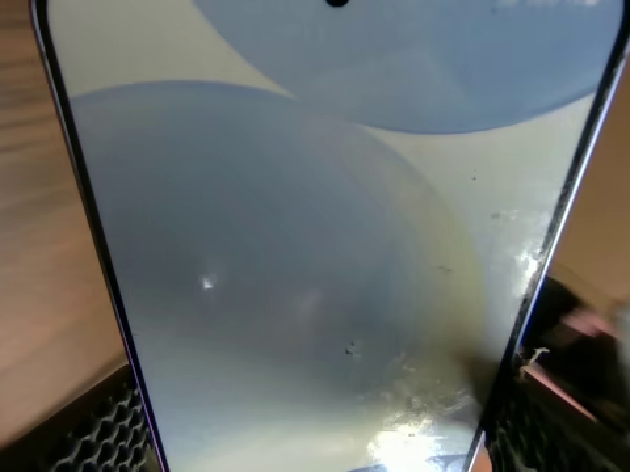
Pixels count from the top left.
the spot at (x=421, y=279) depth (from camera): 0.08 meters.
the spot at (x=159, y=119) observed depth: 0.06 meters.
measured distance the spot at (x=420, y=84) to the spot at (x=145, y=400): 0.08 meters.
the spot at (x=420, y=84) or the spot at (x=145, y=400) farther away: The spot at (x=145, y=400).
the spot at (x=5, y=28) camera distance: 0.13 meters.
